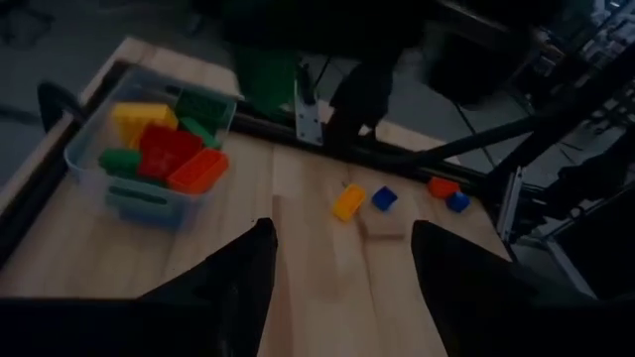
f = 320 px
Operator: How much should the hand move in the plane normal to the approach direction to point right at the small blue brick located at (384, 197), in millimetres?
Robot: It's 98 millimetres to the right and 156 millimetres down.
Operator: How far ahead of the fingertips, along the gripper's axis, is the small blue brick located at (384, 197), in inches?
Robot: Approximately 16.0 inches.
